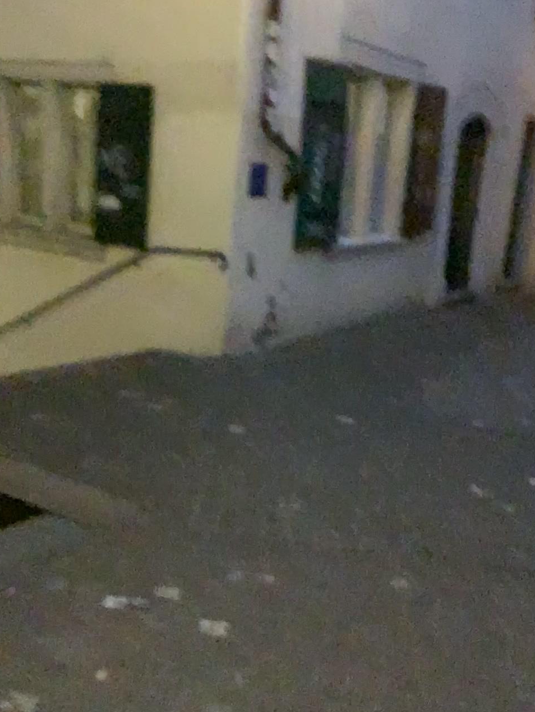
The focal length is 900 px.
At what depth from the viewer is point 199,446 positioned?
497 cm

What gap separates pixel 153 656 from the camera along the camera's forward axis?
2.87 meters

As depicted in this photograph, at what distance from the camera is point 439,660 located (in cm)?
305

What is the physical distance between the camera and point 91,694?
262cm

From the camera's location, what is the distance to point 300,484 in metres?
4.71

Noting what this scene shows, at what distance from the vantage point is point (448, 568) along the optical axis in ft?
12.8

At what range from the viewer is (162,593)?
10.9 feet

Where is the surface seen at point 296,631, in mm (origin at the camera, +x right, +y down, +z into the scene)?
(102, 948, 3136)

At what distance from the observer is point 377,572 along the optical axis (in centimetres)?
375

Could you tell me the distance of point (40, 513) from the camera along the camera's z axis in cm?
412
